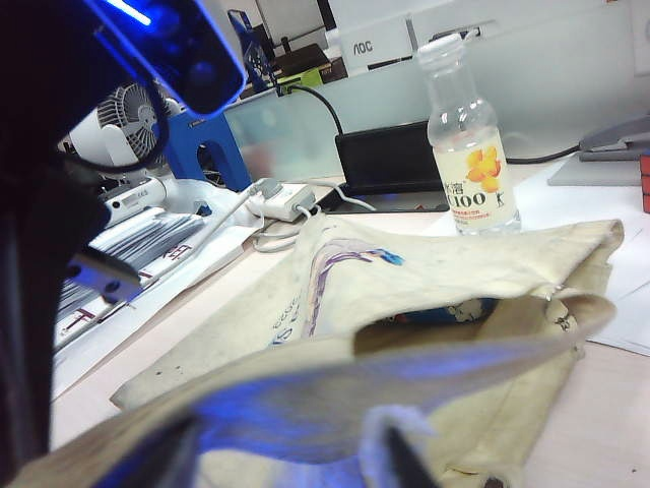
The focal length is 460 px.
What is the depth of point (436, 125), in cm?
44.8
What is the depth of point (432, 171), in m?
0.686
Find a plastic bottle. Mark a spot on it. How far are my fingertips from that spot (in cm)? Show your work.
Where the fingertips would meet: pixel (287, 422), depth ≈ 9.6 cm
Plastic bottle: pixel (463, 131), depth ≈ 43.2 cm
Ahead = object depth - fingertip depth = 43.2 - 9.6 = 33.6 cm
Right of the fingertips ≈ 13.3 cm
Down from the fingertips ≈ -14.1 cm
Distance = √(ahead² + right² + down²) = √(33.6² + 13.3² + (-14.1)²) = 38.8 cm
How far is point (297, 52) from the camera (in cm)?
109.2
